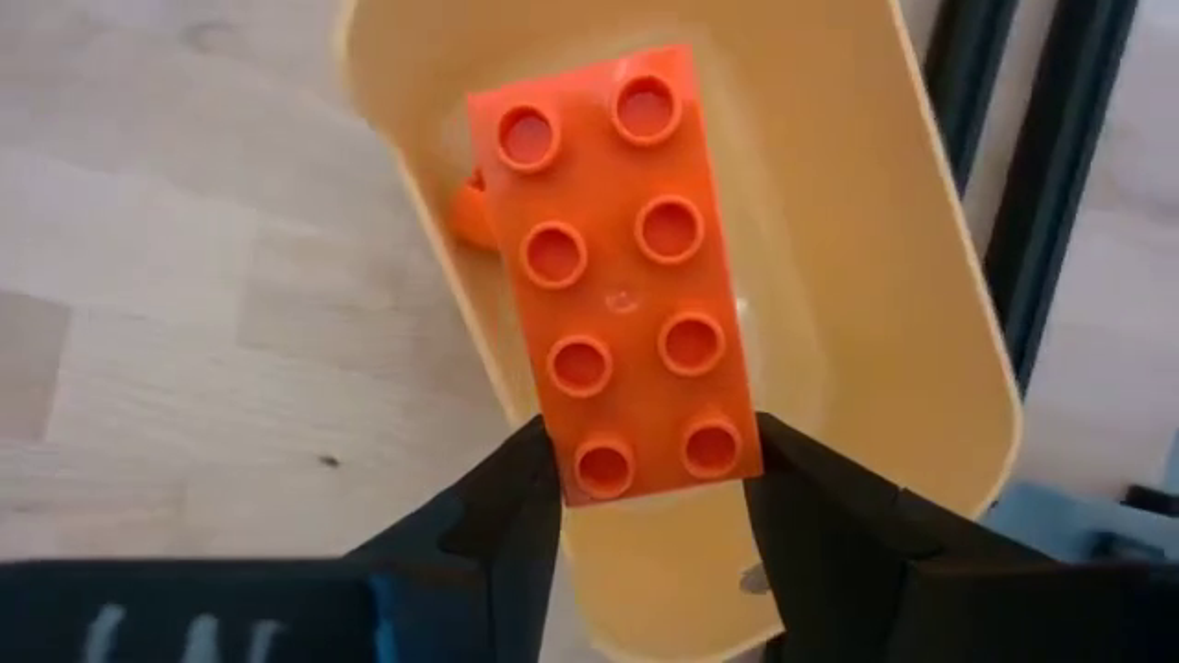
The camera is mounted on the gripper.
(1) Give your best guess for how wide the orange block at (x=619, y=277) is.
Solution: 3 cm or so.
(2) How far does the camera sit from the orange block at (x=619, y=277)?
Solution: Depth: 8 cm.
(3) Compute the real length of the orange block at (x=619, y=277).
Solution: Roughly 6 cm at its longest.
